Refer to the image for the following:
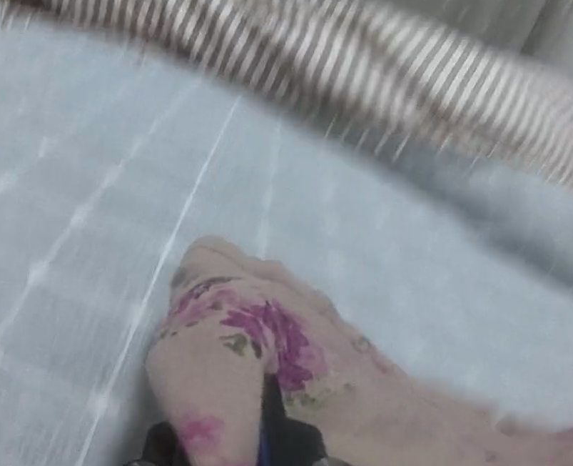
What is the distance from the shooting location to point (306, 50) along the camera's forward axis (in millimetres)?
615

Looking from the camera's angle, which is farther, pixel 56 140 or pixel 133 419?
pixel 56 140

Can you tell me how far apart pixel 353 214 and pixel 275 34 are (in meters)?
0.32

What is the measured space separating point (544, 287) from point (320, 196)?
406 mm

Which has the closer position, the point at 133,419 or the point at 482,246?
the point at 133,419

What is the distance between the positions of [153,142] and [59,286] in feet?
0.74

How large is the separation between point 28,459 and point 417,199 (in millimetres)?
582

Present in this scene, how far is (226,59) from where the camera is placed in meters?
0.62

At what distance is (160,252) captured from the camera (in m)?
0.30

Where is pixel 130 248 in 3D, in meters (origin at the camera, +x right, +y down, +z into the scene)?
(-0.107, 0.009, 0.291)

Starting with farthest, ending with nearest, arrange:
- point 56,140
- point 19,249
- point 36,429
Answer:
point 56,140 > point 19,249 > point 36,429

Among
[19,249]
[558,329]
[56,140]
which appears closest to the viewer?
[19,249]

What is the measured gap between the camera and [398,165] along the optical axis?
2.035ft

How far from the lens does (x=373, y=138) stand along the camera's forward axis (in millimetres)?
619

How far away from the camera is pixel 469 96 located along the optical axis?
634 millimetres

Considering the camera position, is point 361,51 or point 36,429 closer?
point 36,429

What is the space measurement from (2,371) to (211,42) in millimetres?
569

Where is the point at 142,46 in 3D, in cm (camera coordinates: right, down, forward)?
(-21.8, -30.1, 62.7)

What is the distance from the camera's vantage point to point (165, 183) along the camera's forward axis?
37.4cm

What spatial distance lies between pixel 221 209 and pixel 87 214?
119 mm

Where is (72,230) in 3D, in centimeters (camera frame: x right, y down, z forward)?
(-14.7, -0.4, 27.8)

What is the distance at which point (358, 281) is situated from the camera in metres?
0.38

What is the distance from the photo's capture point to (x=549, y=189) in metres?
0.63
